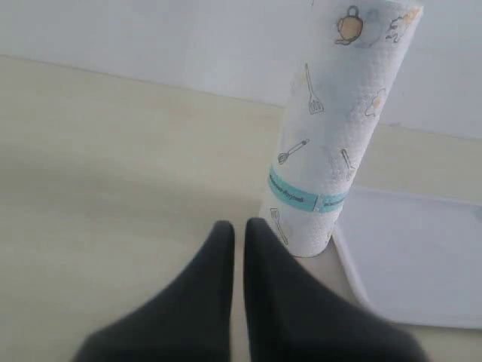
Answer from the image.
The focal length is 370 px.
The paper towel roll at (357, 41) lies to the gripper's right.
The white tray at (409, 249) lies to the gripper's right.
To aim directly at the paper towel roll, the end effector must shift, in its own camera frame, up.
To be level with the white tray, the gripper must still advance 253 millimeters.
The camera depth at the paper towel roll is 263 millimeters.
